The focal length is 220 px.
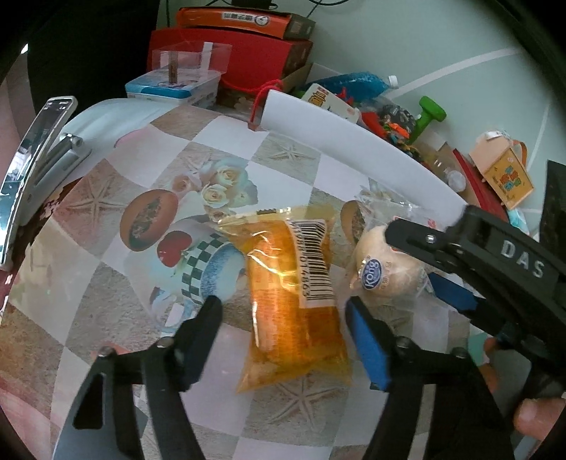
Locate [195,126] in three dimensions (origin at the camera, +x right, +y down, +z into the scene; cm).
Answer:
(-8.9, -12.1, 18.9)

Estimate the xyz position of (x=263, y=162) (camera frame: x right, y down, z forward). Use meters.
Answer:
(-0.017, -0.074, 0.189)

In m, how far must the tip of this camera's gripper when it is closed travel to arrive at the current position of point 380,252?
0.072

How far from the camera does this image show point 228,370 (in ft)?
0.349

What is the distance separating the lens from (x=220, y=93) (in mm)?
319

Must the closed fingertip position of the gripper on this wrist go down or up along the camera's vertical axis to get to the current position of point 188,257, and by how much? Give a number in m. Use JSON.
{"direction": "up", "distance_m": 0.026}

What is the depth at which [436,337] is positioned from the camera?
15.9cm

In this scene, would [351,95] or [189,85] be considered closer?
[189,85]

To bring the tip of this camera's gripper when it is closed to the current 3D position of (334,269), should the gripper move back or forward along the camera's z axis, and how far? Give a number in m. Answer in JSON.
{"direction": "forward", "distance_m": 0.029}

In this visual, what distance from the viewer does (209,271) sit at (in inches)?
5.17

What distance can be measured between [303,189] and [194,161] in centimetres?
9.9

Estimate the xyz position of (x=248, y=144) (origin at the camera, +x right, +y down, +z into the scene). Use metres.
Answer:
(-0.033, -0.097, 0.196)

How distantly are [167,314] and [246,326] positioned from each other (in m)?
0.048

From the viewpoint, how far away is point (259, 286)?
9.8 cm

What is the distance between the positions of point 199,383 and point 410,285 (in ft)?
0.480

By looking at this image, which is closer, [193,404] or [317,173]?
[193,404]

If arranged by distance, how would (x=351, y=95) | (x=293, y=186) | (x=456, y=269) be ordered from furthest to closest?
(x=351, y=95)
(x=293, y=186)
(x=456, y=269)

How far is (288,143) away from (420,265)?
174mm

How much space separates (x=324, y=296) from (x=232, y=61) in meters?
0.392

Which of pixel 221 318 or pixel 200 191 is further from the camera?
pixel 200 191

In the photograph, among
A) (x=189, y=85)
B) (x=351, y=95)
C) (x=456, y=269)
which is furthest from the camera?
(x=351, y=95)

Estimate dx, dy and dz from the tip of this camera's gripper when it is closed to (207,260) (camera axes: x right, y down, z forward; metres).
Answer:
(-0.048, -0.024, 0.004)

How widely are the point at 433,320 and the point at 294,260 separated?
0.570 feet

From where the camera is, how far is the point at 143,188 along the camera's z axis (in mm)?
141

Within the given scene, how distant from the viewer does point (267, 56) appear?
0.256 meters

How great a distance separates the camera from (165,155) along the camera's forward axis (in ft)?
0.529

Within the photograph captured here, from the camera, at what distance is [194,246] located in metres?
0.136
